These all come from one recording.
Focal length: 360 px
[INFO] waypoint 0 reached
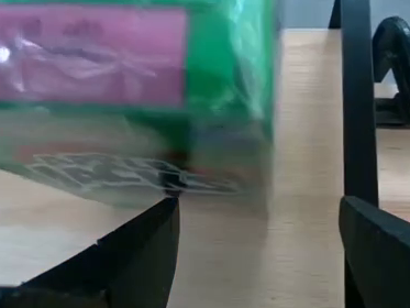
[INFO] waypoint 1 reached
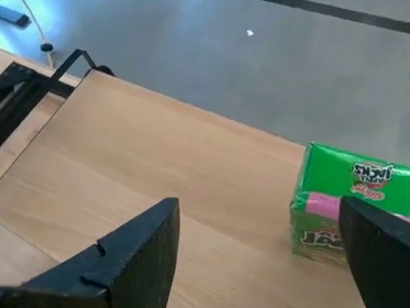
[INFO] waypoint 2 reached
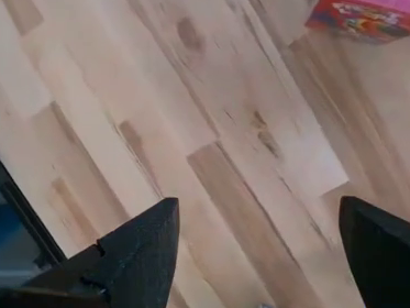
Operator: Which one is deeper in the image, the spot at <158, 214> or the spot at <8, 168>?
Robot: The spot at <8, 168>
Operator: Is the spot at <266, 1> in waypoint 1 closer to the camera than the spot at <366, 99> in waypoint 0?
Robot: No
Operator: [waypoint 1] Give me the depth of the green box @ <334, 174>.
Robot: About 185 millimeters
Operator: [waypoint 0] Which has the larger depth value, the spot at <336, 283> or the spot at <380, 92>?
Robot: The spot at <380, 92>
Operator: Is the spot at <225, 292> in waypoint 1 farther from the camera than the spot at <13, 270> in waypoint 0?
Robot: Yes
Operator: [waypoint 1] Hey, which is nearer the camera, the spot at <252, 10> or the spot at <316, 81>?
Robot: The spot at <316, 81>
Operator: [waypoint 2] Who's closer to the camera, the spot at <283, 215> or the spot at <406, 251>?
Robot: The spot at <406, 251>
